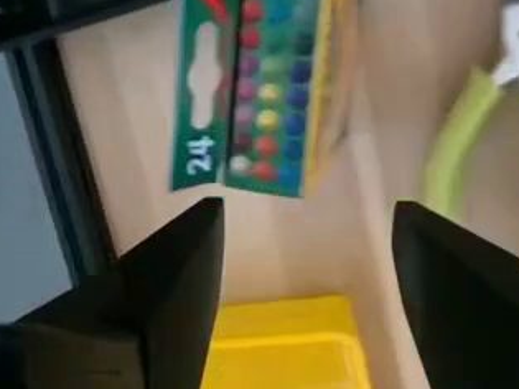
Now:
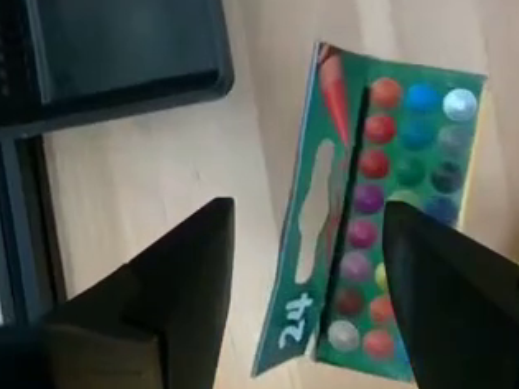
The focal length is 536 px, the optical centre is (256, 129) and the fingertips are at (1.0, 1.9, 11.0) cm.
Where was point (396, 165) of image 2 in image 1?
[265, 37]
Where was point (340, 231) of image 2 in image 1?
[232, 92]
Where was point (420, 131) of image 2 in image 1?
[280, 9]
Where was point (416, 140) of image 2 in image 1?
[277, 17]
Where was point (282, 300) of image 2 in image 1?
[182, 140]
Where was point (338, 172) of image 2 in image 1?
[224, 46]
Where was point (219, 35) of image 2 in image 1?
out of view
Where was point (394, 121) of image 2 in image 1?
[261, 4]
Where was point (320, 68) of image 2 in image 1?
out of view
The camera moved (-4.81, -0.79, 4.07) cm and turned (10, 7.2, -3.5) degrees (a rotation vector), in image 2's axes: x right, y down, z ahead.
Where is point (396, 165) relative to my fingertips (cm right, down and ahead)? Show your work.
In image 1: (265, 37)
Lens distortion: small
Corrected for the turn = (265, 37) rotated by (-10, -7.2, 3.5) degrees = (200, 130)
Disparity in x = 200 - 396 = -196 px
Pixels from centre = 200 - 256 = -56 px
Depth = (focal length × move right - pixels from centre × move ahead) / disparity = (536 × (-4.81) - (-56) × 4.07) / (-196) = (-2578.16 - (-227.92)) / (-196) = -2350.24 / (-196) = 12.0 cm
Right of the camera = (x - centre x) × depth / focal length = (396 - 256) × 12.0 / 536 = 3.1 cm
Down from the camera = (y - centre y) × depth / focal length = (165 - 129) × 12.0 / 536 = 0.8 cm
Offset = (right, down, depth) - fingertips = (3.1, 0.8, 12.0) - (1.0, 1.9, 11.0) = (2.1, -1.1, 1.0) cm
Between the fingers? maybe
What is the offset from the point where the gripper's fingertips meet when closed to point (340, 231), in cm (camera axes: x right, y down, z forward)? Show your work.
In image 1: (232, 92)
Lens distortion: small
Corrected for the turn = (232, 92) rotated by (-10, -7.2, 3.5) degrees = (163, 183)
Disparity in x = 163 - 340 = -177 px
Pixels from centre = 163 - 256 = -93 px
Depth = (focal length × move right - pixels from centre × move ahead) / disparity = (536 × (-4.81) - (-93) × 4.07) / (-177) = (-2578.16 - (-378.51)) / (-177) = -2199.65 / (-177) = 12.4 cm
Right of the camera = (x - centre x) × depth / focal length = (340 - 256) × 12.4 / 536 = 1.9 cm
Down from the camera = (y - centre y) × depth / focal length = (231 - 129) × 12.4 / 536 = 2.4 cm
Offset = (right, down, depth) - fingertips = (1.9, 2.4, 12.4) - (1.0, 1.9, 11.0) = (0.9, 0.5, 1.4) cm
Between the fingers? maybe
